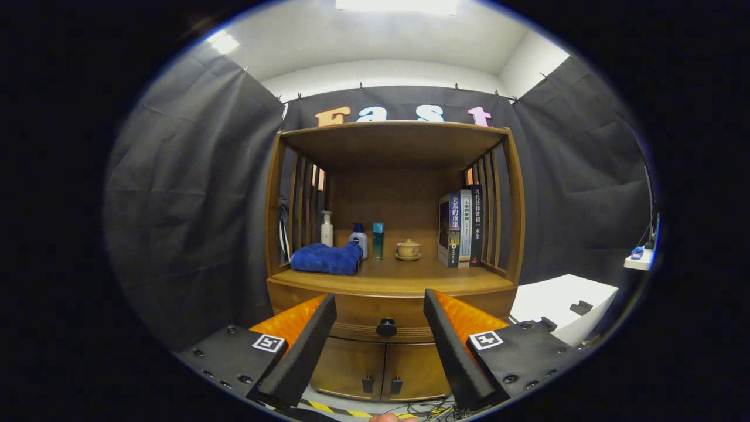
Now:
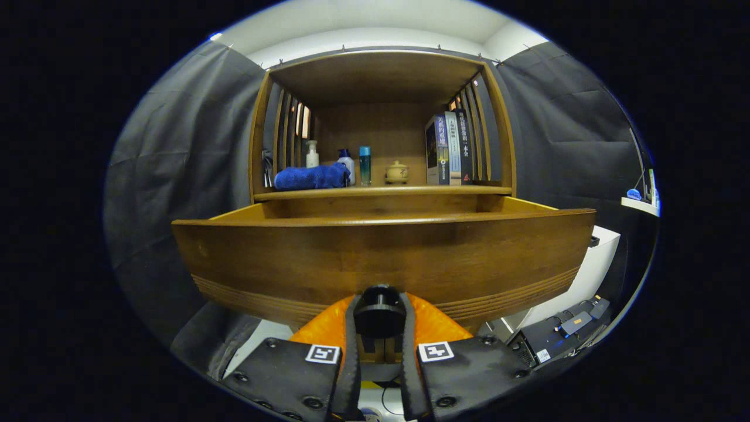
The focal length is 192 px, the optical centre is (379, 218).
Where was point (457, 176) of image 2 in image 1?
[466, 259]
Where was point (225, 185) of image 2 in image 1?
[241, 229]
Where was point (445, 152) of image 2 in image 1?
[456, 236]
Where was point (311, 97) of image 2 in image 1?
[326, 161]
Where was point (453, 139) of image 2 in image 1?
[466, 221]
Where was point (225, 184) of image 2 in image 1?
[241, 228]
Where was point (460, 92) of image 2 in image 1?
[478, 161]
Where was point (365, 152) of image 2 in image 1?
[379, 229]
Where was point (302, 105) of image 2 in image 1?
[317, 168]
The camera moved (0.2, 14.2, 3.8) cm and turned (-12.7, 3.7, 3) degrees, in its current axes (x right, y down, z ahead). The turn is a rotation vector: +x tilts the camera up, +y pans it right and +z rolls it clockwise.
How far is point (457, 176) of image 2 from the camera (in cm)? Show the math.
Match in image 1: (466, 259)
Lens distortion: too large to triangulate
Depth ≈ 50.4 cm
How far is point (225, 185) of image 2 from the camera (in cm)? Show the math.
Match in image 1: (241, 229)
Lens distortion: too large to triangulate
Depth ≈ 82.7 cm
